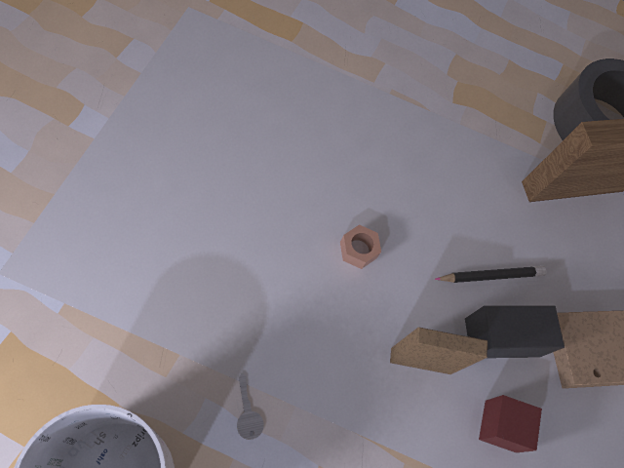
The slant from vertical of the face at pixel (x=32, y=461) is 0 deg.
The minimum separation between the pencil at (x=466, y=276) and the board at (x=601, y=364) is 3.9 cm.
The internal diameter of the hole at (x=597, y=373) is 0.8 cm.
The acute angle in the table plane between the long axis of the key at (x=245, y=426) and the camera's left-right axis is 69 deg.
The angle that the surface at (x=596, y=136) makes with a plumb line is 90 deg.
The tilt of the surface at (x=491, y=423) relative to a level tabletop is 90 deg.
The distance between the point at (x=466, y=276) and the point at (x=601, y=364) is 13.6 cm.
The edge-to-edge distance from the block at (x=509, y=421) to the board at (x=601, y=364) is 4.7 cm.
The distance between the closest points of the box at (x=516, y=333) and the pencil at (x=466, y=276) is 3.3 cm.
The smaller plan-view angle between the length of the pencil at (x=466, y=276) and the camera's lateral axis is 7 deg.
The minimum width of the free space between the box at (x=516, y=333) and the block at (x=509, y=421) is 3.6 cm.
